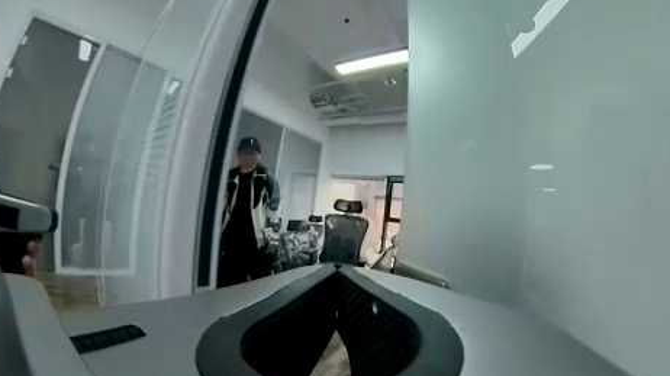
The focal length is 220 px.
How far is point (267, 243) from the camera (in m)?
1.60
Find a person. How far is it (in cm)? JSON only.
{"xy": [244, 214], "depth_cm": 163.2}
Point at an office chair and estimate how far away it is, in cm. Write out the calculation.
Pixel: (342, 235)
Endpoints: (325, 230), (364, 234)
Apparent size = √((364 − 325)² + (234 − 230)²) = 39 px
Real size ≈ 44.2 cm
Distance = focal length × real size / apparent size = 220 × 44.2 / 39 = 249.3 cm
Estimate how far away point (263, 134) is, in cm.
336.7
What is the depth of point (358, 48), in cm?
342.1
